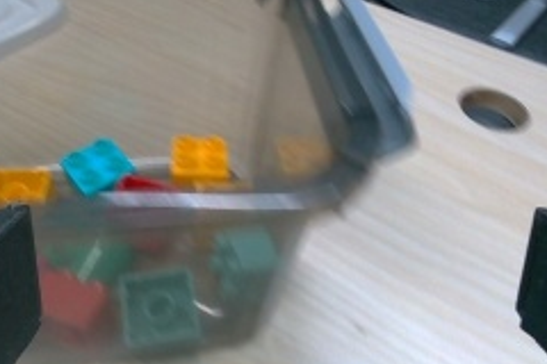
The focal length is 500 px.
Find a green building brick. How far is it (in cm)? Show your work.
Location: (156, 294)
Edge pixels: (121, 313), (193, 305)
Size in the image = sqrt((193 - 121)^2 + (313 - 305)^2) = 72 px
Actual size: about 2.8 cm
Distance from the camera = focal length * actual size / size in the image = 500 * 2.8 / 72 = 19.4 cm
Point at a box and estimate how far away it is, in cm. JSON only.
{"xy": [3, 67], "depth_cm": 26.0}
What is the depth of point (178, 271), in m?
0.167
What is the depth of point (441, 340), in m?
0.242
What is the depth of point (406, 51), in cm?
41.1
